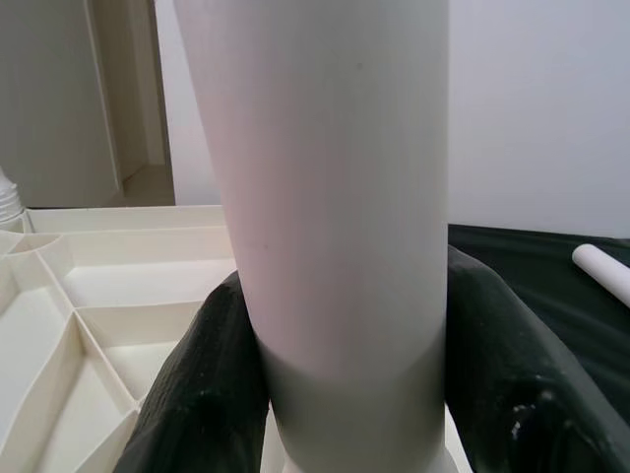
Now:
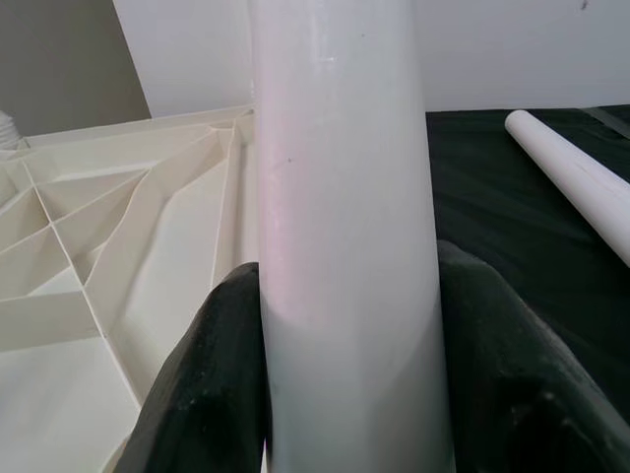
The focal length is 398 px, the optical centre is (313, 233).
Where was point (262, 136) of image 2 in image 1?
moved
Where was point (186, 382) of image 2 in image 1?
on the gripper
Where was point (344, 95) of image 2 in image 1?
out of view
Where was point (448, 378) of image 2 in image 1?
on the gripper
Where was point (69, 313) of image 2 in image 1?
out of view
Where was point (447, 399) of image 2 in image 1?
on the gripper
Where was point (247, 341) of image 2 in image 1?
on the gripper
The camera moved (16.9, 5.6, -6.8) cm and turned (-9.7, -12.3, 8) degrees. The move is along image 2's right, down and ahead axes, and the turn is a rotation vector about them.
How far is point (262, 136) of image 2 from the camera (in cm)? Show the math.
In image 1: it moved, so can't triangulate
Depth ≈ 7.1 cm
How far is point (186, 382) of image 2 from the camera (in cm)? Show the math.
In image 1: it moves with the camera, so can't triangulate
Depth ≈ 5.7 cm
